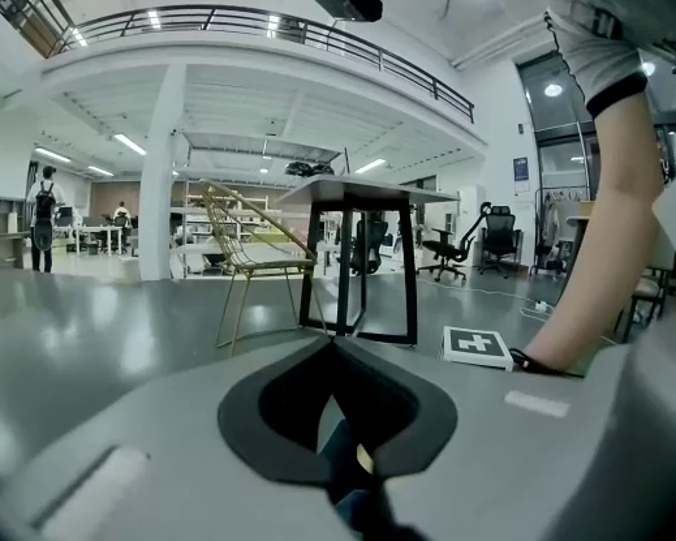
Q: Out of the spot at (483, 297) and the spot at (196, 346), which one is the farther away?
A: The spot at (483, 297).
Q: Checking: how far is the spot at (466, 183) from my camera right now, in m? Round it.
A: ~3.6 m.
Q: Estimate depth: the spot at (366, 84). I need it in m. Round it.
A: ~1.8 m.
